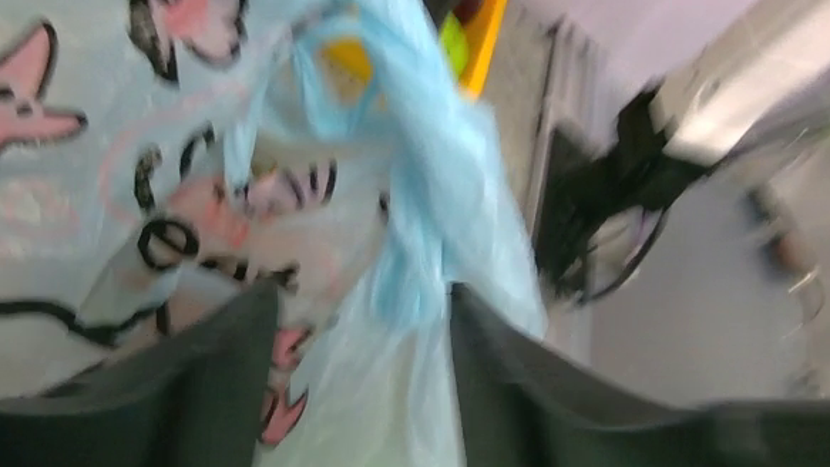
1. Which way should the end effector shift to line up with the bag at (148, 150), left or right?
left
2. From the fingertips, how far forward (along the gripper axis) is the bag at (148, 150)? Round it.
I'd say 5 cm.
